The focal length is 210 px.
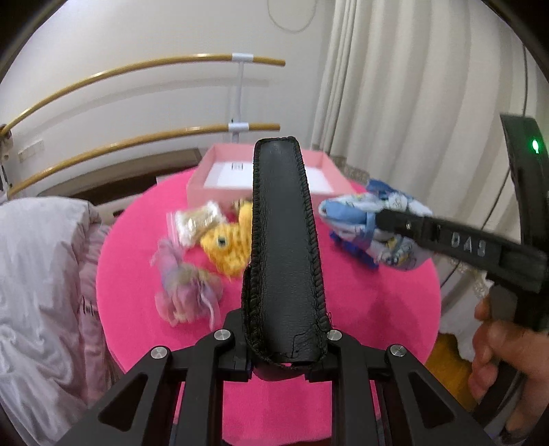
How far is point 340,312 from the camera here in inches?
11.05

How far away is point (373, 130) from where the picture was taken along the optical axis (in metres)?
1.307

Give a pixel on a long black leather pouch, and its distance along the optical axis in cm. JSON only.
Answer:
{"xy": [281, 247], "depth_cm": 9.4}

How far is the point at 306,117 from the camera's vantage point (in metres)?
1.803

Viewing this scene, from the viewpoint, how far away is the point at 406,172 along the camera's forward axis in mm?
1115

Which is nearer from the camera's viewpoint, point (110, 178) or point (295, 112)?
point (110, 178)

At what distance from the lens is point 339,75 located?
125.1cm

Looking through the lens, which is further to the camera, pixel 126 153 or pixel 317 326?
pixel 126 153

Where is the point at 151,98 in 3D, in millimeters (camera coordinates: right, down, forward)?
(-912, -1016, 1130)

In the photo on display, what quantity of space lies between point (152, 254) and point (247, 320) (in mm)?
301

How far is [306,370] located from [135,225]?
412mm

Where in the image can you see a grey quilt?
(38, 292)

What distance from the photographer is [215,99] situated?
53.91 inches

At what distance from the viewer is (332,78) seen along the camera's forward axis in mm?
1368

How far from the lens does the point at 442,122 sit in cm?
77.1

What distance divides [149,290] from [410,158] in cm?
138.1

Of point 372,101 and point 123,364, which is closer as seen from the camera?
point 123,364

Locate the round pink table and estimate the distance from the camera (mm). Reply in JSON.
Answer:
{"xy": [360, 309], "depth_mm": 285}

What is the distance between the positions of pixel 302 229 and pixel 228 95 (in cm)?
174.5

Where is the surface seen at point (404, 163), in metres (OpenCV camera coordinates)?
(0.790, -0.462, 1.110)
